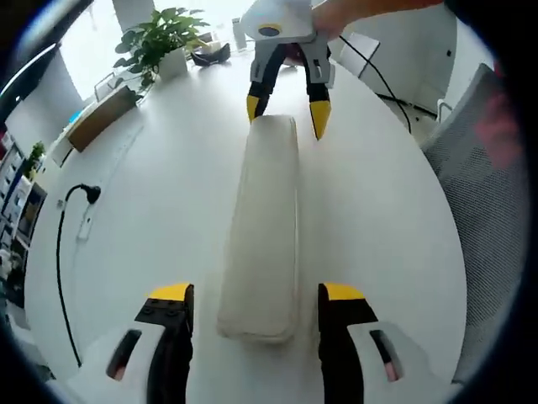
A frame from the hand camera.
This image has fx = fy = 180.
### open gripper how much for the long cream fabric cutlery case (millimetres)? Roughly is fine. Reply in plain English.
The estimated width of the long cream fabric cutlery case is 55 millimetres.

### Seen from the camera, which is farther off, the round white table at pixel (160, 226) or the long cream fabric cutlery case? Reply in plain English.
When the round white table and the long cream fabric cutlery case are compared by camera distance, the farther is the round white table.

